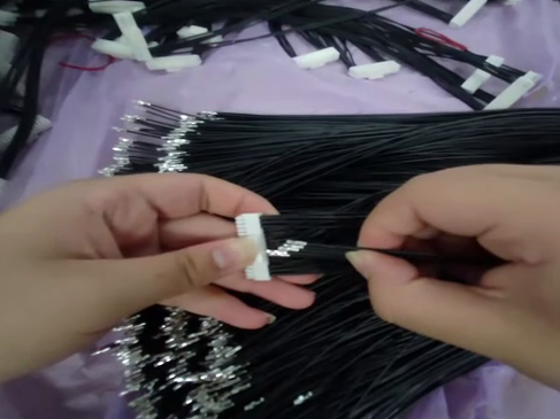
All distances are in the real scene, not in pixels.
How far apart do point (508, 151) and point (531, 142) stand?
0.01 m

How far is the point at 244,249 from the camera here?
4.89 inches

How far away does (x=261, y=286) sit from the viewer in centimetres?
13.7

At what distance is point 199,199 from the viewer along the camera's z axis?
13.2 cm

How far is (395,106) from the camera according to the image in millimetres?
205

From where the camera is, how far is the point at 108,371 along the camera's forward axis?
5.97 inches

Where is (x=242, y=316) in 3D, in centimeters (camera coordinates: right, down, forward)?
(-1.3, 5.0, 13.1)

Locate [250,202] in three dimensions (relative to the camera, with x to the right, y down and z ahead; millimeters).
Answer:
(-10, -4, 135)

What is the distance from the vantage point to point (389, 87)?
216mm

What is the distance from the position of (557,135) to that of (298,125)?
0.13 metres

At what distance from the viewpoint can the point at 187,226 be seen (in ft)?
0.43

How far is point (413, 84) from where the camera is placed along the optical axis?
0.22m

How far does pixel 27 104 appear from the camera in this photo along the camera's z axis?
0.666 feet

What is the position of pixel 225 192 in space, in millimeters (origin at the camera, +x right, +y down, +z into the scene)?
(-19, -9, 133)
